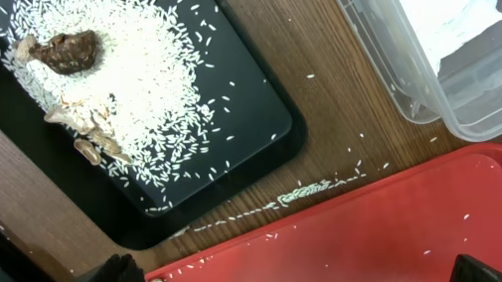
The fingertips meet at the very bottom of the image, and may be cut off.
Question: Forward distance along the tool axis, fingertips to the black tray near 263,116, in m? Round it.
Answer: 0.19 m

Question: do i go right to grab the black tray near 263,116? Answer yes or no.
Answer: no

